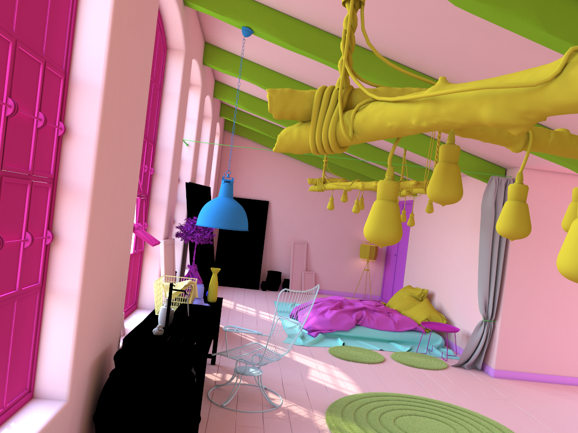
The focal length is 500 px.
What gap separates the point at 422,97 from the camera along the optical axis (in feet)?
3.63

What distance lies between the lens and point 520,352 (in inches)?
274

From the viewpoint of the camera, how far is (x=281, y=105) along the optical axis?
1.42 m

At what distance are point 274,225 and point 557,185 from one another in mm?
7080

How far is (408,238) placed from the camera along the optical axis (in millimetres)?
11256

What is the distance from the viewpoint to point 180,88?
5.38 meters

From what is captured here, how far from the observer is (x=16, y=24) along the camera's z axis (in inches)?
85.1

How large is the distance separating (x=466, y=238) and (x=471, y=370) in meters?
2.20

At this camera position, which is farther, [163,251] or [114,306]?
[163,251]

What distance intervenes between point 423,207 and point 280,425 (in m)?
7.03

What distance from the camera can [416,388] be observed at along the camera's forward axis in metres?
6.06

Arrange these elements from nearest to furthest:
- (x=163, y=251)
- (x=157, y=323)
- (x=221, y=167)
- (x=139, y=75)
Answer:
1. (x=139, y=75)
2. (x=157, y=323)
3. (x=163, y=251)
4. (x=221, y=167)

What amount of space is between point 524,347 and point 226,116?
716 cm

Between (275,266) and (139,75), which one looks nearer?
(139,75)

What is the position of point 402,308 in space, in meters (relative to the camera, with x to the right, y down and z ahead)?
(2.07, 1.57, 9.17)

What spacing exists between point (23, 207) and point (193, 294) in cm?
258

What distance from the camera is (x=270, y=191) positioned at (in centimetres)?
1266

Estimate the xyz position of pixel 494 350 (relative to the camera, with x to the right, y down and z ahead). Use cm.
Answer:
(287, 179, 698)

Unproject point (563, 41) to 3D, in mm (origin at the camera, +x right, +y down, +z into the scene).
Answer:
(1670, -1101, 3045)

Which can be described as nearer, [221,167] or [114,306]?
[114,306]

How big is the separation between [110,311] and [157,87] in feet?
8.65

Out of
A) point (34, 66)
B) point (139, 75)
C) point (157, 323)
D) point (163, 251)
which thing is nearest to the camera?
point (34, 66)

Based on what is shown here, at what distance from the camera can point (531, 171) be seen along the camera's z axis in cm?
691
